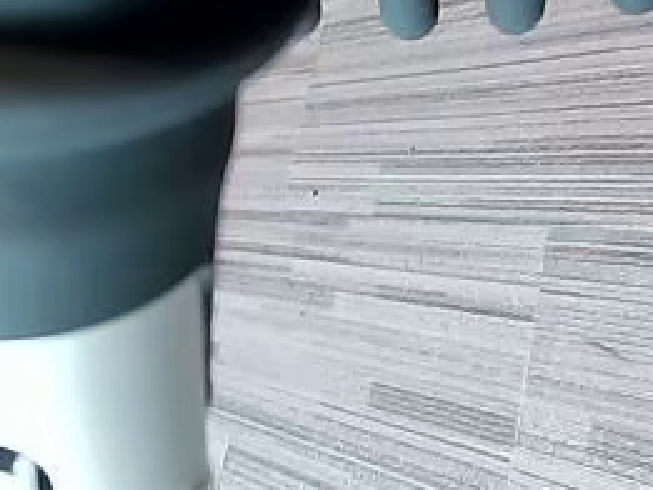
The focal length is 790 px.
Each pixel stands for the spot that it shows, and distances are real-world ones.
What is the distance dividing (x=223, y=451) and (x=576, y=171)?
0.60 meters

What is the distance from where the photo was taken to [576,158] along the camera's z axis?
31.51 inches

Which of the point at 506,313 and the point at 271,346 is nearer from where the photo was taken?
the point at 506,313

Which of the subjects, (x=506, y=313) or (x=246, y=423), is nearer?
(x=506, y=313)

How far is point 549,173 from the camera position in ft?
2.69

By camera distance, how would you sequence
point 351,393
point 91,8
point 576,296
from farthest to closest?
point 351,393, point 576,296, point 91,8

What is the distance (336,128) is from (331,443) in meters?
0.41

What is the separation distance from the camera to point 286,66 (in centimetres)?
118.2

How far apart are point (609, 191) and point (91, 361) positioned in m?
0.77

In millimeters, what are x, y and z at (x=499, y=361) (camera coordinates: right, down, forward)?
(180, 120, 823)

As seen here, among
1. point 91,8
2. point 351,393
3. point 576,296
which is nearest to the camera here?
point 91,8

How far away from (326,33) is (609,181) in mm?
517

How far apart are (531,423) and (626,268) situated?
0.584 ft

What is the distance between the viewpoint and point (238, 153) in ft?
3.99

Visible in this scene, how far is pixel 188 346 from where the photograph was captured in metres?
0.07

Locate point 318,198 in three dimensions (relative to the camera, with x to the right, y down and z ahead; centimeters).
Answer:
(-0.8, -6.3, 107.0)

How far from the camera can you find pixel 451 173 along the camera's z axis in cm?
91.4

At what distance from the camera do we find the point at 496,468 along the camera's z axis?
0.80 meters

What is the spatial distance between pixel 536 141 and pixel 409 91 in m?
0.21

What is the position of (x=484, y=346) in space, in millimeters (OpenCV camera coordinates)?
(168, 106, 837)

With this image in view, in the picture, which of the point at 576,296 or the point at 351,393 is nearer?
the point at 576,296

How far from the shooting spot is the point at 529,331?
80.4 centimetres

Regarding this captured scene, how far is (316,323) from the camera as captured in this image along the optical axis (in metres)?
1.02
